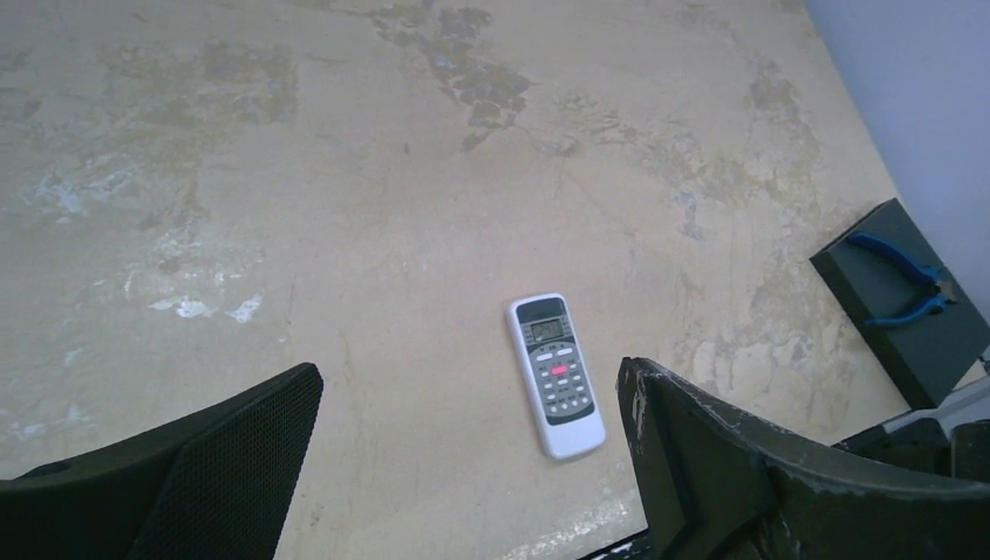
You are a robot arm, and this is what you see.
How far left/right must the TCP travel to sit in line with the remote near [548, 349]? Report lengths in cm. 4.6 centimeters to the right.
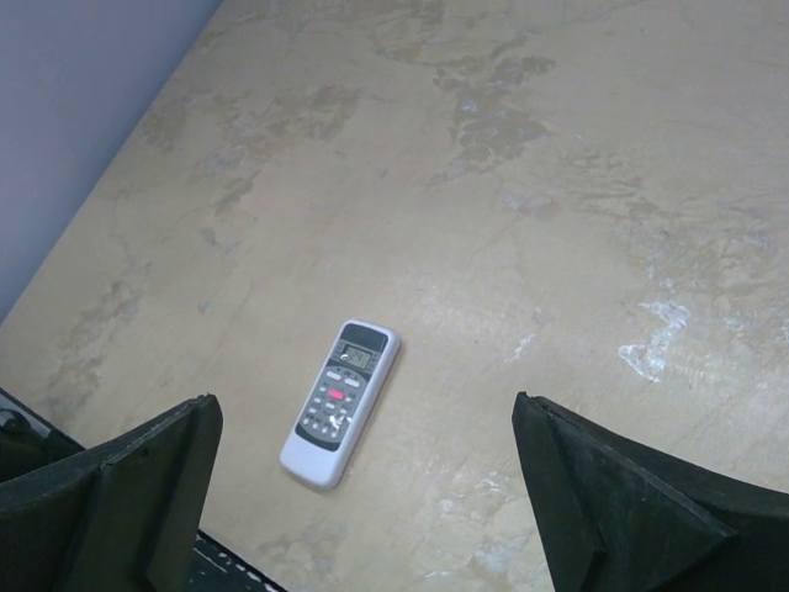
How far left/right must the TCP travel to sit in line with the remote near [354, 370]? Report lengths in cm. 1.3 centimeters to the left.
